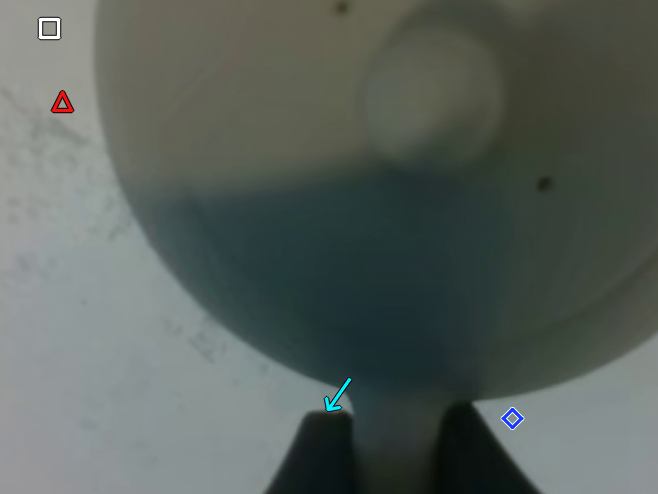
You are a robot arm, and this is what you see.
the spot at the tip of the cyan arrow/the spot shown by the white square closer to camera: The spot shown by the white square.
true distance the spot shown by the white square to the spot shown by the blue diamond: 11.6 cm.
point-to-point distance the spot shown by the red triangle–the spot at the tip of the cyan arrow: 8.0 cm.
